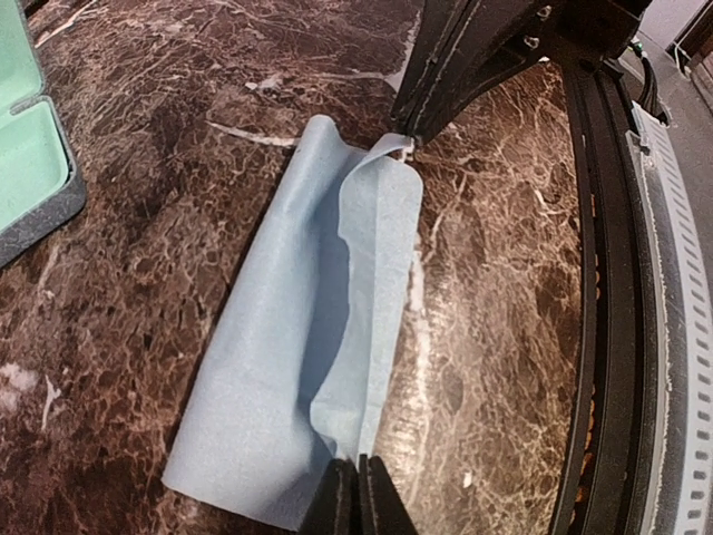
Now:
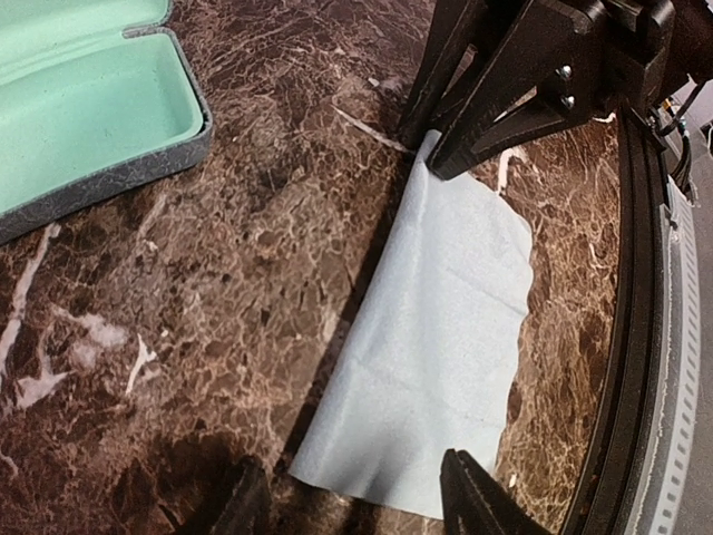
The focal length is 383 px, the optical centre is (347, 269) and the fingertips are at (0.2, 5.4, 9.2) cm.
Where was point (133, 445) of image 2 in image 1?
[53, 476]
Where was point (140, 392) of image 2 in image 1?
[52, 427]
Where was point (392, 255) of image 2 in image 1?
[254, 250]
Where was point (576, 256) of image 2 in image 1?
[518, 208]
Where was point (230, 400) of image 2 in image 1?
[125, 426]
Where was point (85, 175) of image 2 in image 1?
out of view
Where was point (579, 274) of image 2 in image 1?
[525, 226]
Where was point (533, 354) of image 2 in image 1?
[471, 330]
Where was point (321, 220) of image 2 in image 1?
[195, 235]
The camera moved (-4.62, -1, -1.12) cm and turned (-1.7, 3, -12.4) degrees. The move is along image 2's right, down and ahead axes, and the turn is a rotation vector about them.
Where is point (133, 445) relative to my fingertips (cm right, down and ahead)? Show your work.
In image 1: (53, 476)
Lens distortion: too large to triangulate
Depth by eye: about 9.0 cm
Right of the camera: about -6.2 cm
Down from the camera: about 5.1 cm
From the fingertips = (right, down, depth) - fingertips = (-6.2, 5.1, 9.0) - (0.2, 5.4, 9.2) = (-6.4, -0.3, -0.2) cm
Between the fingers? no
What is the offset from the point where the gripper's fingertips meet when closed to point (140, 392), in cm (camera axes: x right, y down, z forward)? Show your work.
In image 1: (52, 427)
Lens distortion: too large to triangulate
Depth by eye: about 9.6 cm
Right of the camera: about -6.0 cm
Down from the camera: about 3.6 cm
From the fingertips = (right, down, depth) - fingertips = (-6.0, 3.6, 9.6) - (0.2, 5.4, 9.2) = (-6.2, -1.8, 0.4) cm
Between the fingers? no
